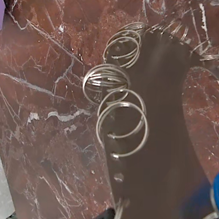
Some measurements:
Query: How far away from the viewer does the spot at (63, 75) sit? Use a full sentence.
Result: The picture puts the spot at (63, 75) at a depth of 0.42 m.
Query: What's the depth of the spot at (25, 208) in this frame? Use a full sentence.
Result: The spot at (25, 208) appears at a camera distance of 0.66 m.
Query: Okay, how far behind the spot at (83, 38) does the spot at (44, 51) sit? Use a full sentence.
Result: Relative to the camera, the spot at (44, 51) is deeper than the spot at (83, 38) by 0.07 m.
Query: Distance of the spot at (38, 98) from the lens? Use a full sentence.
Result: The estimated depth of the spot at (38, 98) from the camera is 0.49 m.
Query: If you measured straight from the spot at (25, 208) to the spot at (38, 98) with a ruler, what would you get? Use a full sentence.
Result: The distance separating the spot at (25, 208) and the spot at (38, 98) is roughly 0.28 m.
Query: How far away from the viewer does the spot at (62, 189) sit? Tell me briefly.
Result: The spot at (62, 189) is at a depth of 0.51 m.
